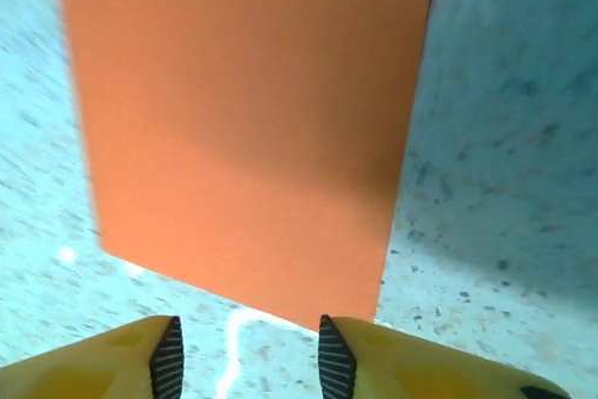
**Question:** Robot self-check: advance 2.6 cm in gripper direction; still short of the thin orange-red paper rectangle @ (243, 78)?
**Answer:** Yes

